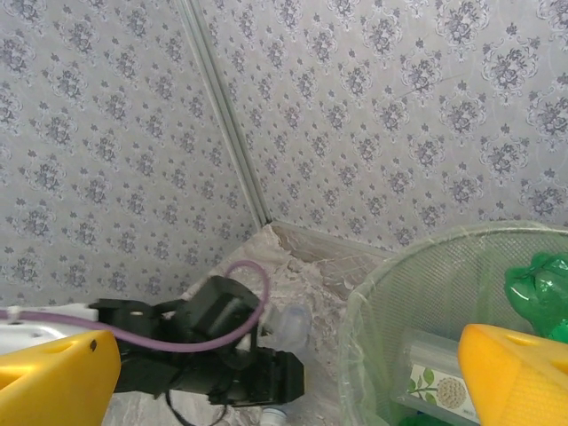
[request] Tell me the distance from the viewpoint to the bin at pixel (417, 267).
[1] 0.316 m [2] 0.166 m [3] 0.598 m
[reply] 1
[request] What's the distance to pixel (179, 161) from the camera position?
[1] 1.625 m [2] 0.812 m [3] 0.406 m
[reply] 2
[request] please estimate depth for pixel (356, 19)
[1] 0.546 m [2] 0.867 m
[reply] 1
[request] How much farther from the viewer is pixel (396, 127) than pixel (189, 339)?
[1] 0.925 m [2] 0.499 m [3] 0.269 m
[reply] 3
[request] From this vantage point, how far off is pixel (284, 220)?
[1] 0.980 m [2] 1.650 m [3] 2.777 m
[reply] 1
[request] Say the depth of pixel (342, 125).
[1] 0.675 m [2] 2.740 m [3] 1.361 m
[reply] 1
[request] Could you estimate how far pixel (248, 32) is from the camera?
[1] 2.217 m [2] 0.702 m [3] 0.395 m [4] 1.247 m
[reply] 2
